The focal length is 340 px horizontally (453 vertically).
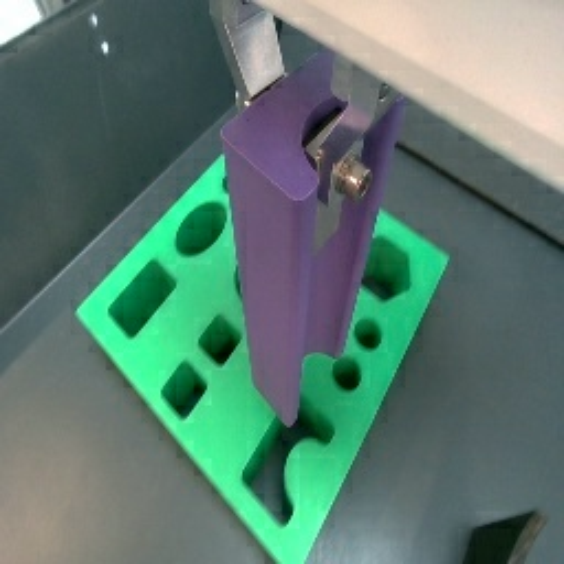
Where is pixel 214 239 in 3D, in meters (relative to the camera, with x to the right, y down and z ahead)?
(-0.064, -0.034, 0.360)

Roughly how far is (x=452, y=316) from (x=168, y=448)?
27.7cm

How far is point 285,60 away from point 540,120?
48.3 centimetres

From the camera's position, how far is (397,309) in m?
0.281

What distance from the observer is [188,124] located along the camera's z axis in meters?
0.432

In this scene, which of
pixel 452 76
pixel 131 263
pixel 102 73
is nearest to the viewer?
pixel 452 76

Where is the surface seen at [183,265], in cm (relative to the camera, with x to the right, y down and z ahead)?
(-8.1, -1.1, 30.3)

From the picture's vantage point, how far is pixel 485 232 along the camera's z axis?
14.79 inches

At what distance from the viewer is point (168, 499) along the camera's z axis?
0.883 feet

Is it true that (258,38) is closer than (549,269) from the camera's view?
Yes

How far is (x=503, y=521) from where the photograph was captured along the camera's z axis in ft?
0.717

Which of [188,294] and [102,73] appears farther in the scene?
[102,73]

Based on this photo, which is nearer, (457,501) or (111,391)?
(457,501)

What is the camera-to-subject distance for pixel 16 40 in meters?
0.291

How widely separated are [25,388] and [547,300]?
19.76 inches

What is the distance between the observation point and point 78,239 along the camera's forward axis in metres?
0.367

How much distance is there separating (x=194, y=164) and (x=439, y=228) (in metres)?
0.294

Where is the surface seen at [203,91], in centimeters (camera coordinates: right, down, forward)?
(-9.2, -18.2, 43.6)

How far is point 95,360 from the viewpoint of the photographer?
1.050 ft

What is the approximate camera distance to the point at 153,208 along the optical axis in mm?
399

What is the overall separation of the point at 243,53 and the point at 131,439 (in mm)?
259

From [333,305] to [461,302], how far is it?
0.204 m

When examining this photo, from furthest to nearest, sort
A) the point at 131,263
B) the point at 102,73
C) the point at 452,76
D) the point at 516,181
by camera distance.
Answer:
the point at 516,181
the point at 102,73
the point at 131,263
the point at 452,76
